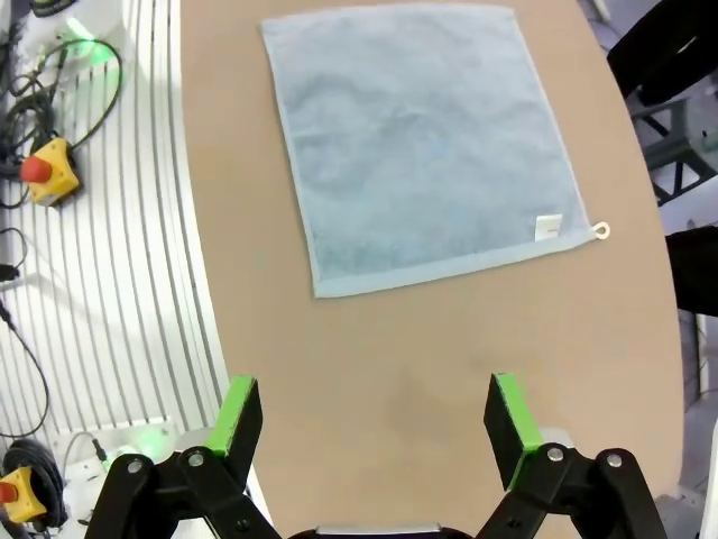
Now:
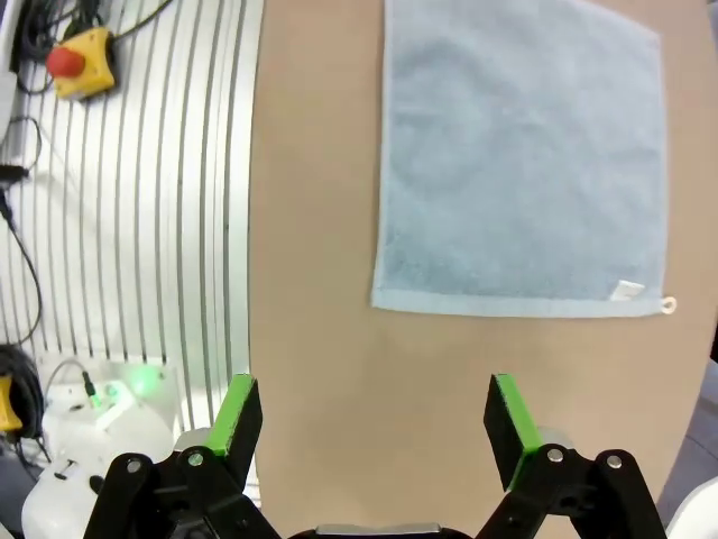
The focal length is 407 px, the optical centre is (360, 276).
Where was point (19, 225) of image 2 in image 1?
[18, 324]
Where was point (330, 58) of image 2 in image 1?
[236, 114]
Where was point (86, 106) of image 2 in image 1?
[59, 209]
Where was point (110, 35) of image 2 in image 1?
[68, 144]
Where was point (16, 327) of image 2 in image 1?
[28, 419]
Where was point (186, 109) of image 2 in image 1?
[141, 194]
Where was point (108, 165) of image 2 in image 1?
[86, 255]
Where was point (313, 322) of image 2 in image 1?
[271, 325]
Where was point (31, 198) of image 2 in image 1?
[25, 298]
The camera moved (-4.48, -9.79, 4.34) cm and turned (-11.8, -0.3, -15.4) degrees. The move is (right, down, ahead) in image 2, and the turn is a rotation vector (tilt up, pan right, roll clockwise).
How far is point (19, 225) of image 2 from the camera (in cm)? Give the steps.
Same point in image 1: (18, 324)
Lens distortion: too large to triangulate
Depth ≈ 43.8 cm
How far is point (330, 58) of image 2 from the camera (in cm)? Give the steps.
Same point in image 1: (236, 114)
Lens distortion: too large to triangulate
Depth ≈ 31.9 cm
